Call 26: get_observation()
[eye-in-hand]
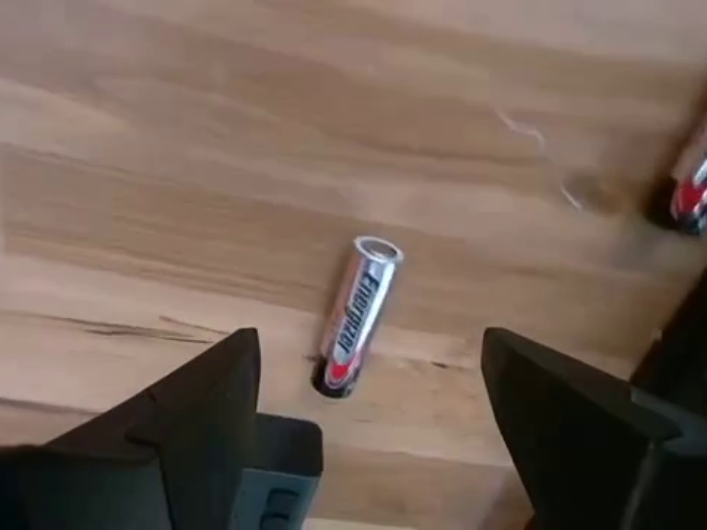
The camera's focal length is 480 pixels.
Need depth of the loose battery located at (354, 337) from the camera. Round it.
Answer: 14 cm
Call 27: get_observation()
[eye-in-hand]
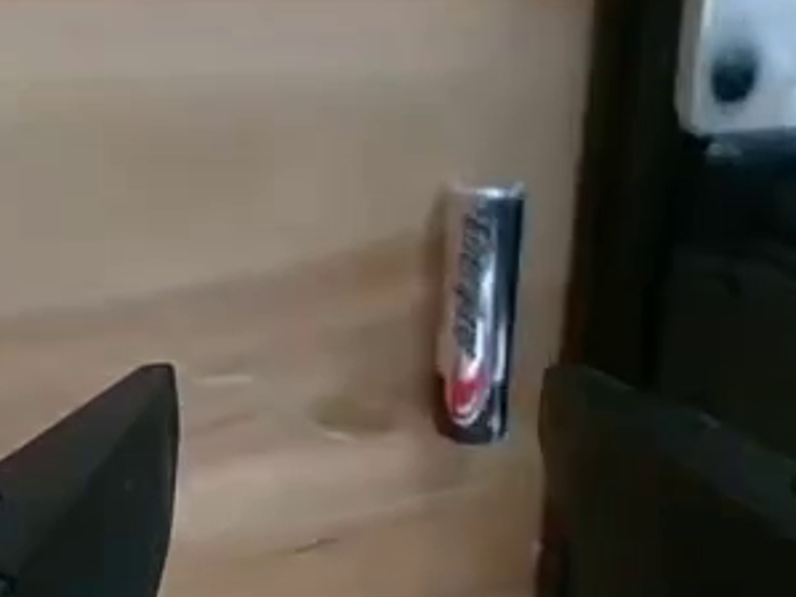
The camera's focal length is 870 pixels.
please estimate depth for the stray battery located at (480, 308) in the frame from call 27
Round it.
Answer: 17 cm
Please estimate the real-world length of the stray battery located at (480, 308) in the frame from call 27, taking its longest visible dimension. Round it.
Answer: 5 cm
